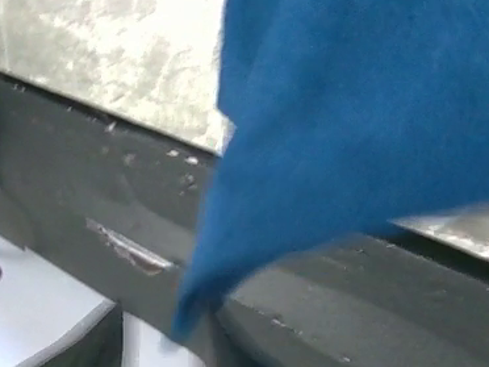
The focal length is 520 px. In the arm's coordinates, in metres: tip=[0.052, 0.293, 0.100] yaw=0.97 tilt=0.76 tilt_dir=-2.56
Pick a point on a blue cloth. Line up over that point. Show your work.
Blue cloth: at (405, 74)
Where the gripper would land: (282, 224)
Gap right in the image ≈ 0.025 m
Gap up in the image ≈ 0.055 m
Image right, in the arm's axes = (cos(yaw), sin(yaw)) = (cos(0.97), sin(0.97)) = (0.565, 0.825)
Image up, in the arm's axes = (-sin(yaw), cos(yaw)) = (-0.825, 0.565)
Move = gap right × image right + gap up × image up = 0.025 × (0.565, 0.825) + 0.055 × (-0.825, 0.565) = (-0.031, 0.052) m
Target = tip + move = (0.052, 0.293) + (-0.031, 0.052) = (0.021, 0.345) m
Length of the move = √((-0.031)² + 0.052²) = 0.061 m
Already lined up (within 0.02 m)? 0.061 ≥ 0.02, so no
